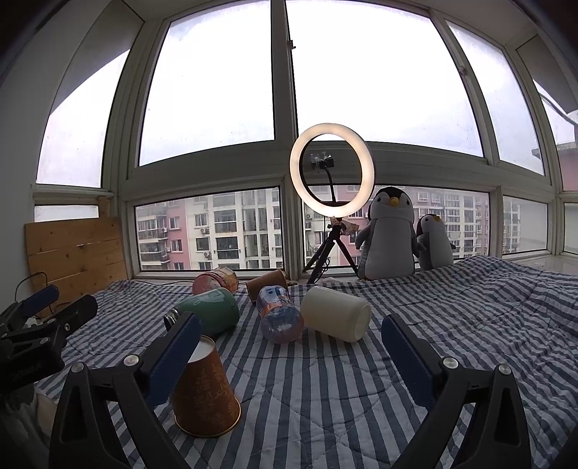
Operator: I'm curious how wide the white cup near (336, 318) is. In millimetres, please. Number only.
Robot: 70
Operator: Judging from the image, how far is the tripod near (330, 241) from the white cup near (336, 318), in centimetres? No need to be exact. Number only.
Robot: 34
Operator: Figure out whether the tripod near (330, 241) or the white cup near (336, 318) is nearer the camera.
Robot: white cup
